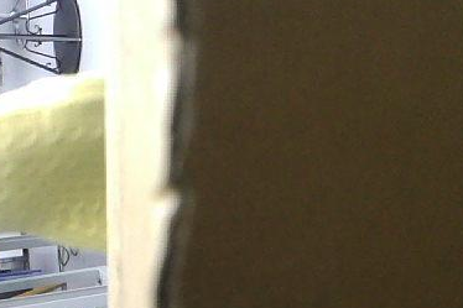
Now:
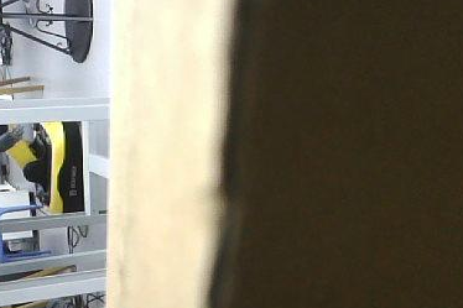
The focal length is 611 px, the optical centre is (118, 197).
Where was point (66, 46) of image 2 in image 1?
[55, 66]
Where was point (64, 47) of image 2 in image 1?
[54, 67]
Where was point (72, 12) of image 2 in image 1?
[61, 33]
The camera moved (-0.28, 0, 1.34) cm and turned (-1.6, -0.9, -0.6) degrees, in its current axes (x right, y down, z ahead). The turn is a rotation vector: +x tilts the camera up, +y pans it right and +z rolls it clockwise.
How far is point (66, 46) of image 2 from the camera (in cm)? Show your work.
Match in image 1: (55, 66)
Lens distortion: small
With the camera's turn undone = (55, 66) rotated by (1.6, 0.9, 0.6) degrees = (66, 48)
Shift in y = 48 - 46 = 2 px, too small to triangulate
Estimated depth: about 373.8 cm
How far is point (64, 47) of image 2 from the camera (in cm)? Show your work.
Match in image 1: (54, 67)
Lens distortion: small
With the camera's turn undone = (54, 67) rotated by (1.6, 0.9, 0.6) degrees = (65, 49)
Shift in y = 49 - 47 = 2 px, too small to triangulate
Estimated depth: about 374.2 cm
